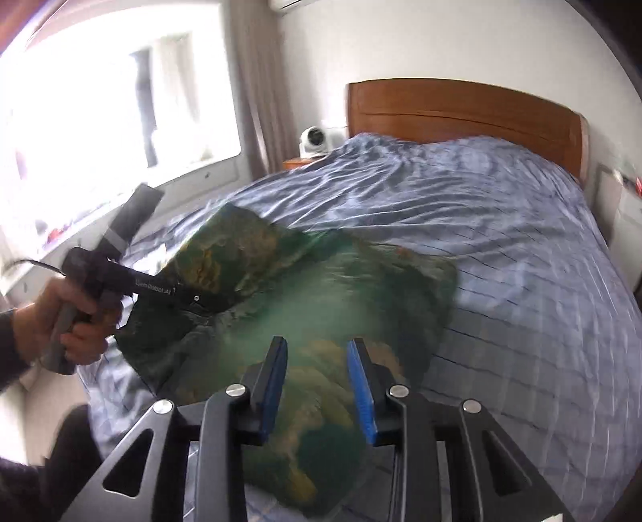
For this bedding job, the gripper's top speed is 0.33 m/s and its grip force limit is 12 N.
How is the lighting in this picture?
Bright, overexposed window; dimmer room
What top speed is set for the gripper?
The gripper's top speed is set to 0.33 m/s.
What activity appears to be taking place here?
Someone seems to be handling a green patterned cloth or pillow on a bed with hand-held grippers.
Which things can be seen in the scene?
There is a bed with blue-grey checked bedding, a wooden headboard, a green patterned cloth item, a window, a curtain, a small white camera-like device, a hand holding a black device, and gripper jaws.
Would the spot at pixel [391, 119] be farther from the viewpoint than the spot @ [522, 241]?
yes
